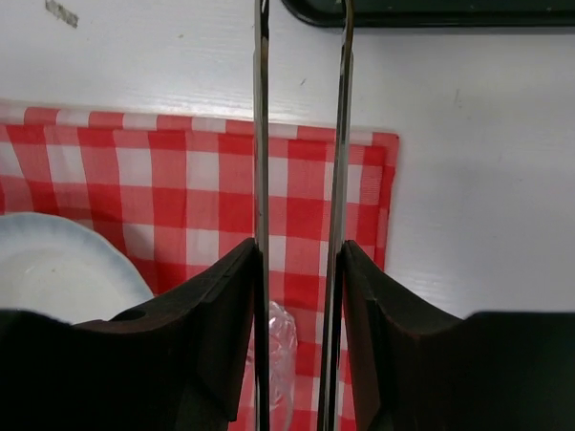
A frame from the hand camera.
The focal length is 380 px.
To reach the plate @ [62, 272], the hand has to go left.
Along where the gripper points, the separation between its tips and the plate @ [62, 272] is 8cm.
